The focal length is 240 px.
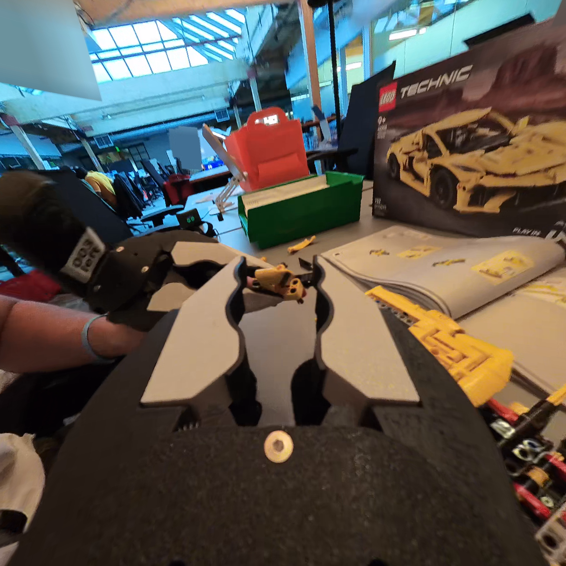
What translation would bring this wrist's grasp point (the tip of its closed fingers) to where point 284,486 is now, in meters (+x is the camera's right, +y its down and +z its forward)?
(0.001, 0.053, -0.108)

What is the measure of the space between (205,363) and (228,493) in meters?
0.035

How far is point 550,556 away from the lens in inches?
4.25

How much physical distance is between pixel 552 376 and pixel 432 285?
0.382ft

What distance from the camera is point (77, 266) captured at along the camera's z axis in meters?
0.184

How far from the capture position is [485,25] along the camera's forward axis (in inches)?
119.84

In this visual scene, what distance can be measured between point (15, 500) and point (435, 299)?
1.368ft

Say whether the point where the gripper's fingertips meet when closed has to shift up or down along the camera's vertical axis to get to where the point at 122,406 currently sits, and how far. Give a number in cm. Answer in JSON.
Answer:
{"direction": "down", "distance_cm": 4.7}

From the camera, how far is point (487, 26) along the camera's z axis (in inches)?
119.48

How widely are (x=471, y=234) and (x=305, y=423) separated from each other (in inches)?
16.81

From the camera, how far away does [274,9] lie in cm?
442.8

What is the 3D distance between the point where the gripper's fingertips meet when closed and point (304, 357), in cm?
15.5

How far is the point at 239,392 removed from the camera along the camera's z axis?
7.5 centimetres

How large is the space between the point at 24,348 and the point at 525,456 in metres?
0.482

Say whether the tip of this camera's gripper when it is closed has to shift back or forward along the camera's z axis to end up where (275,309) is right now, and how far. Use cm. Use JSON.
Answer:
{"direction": "forward", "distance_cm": 20.4}

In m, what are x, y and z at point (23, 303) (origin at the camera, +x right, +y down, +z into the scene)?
(-0.346, 0.027, 0.316)

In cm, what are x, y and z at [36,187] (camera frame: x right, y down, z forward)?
(-14.6, -5.7, 14.1)

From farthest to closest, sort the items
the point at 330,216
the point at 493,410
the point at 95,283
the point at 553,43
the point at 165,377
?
the point at 330,216, the point at 553,43, the point at 95,283, the point at 493,410, the point at 165,377

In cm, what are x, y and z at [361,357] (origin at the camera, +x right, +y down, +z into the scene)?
(2.4, 2.3, 7.3)

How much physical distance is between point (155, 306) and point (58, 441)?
0.858ft

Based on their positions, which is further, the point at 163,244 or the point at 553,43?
the point at 553,43

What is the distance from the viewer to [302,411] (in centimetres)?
21.5

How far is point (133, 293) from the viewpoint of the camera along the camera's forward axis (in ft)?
0.610

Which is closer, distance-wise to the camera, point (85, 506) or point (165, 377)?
point (85, 506)

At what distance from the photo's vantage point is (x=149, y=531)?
0.039 metres

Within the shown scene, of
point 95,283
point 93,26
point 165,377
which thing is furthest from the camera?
point 93,26

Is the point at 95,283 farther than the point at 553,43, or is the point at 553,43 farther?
the point at 553,43
